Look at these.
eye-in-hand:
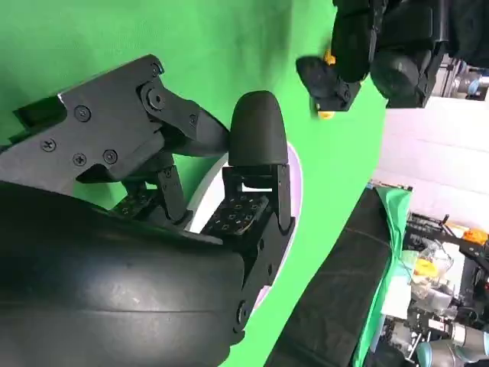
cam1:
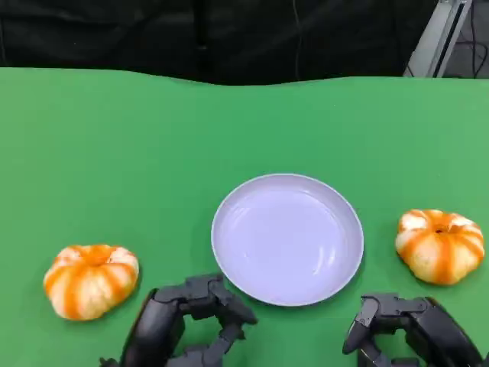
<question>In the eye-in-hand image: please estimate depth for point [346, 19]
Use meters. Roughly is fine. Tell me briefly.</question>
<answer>Point [346, 19] lies at roughly 0.21 metres from the camera.</answer>
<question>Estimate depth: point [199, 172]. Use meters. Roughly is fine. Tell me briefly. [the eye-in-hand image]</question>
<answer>Point [199, 172] lies at roughly 0.23 metres from the camera.</answer>
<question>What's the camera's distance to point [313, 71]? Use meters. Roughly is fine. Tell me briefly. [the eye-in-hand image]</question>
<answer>Relative to the camera, point [313, 71] sits at a depth of 0.22 metres.</answer>
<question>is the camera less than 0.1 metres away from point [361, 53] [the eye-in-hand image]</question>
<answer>nope</answer>
